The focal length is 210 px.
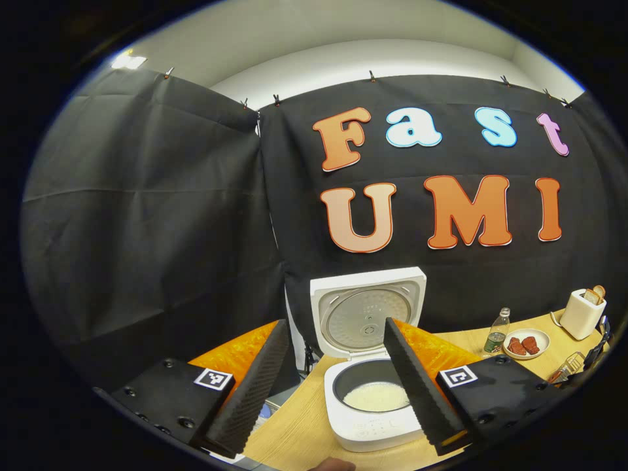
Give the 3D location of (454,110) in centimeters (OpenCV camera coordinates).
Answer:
(58.9, -62.5, 58.8)

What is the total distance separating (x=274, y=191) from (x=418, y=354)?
1056 millimetres

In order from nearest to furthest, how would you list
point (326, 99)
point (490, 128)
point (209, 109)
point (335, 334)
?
1. point (335, 334)
2. point (490, 128)
3. point (209, 109)
4. point (326, 99)

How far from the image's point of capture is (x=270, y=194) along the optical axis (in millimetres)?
1064

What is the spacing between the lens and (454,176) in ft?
2.089

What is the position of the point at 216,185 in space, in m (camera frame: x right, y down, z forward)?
(-0.394, -0.226, 0.751)

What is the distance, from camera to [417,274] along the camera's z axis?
0.351m

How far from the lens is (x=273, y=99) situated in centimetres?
103.2

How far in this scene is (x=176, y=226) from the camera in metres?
0.558

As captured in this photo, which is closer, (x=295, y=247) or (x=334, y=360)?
(x=334, y=360)

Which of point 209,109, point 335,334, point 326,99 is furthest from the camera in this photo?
point 326,99

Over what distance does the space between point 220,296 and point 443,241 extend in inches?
34.18

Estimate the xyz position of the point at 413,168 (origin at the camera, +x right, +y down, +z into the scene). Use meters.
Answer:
(0.383, -0.300, 0.710)

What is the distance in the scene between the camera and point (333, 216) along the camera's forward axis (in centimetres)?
91.8

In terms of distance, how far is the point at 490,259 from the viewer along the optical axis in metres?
0.593

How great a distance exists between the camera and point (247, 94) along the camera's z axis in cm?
106.0

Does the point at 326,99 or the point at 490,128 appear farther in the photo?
the point at 326,99

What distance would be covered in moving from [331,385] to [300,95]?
1.413 m

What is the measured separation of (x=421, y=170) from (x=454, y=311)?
67.5 centimetres

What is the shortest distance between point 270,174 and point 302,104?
489mm

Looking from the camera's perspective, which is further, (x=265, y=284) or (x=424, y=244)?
(x=265, y=284)

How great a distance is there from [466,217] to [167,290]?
1.042m
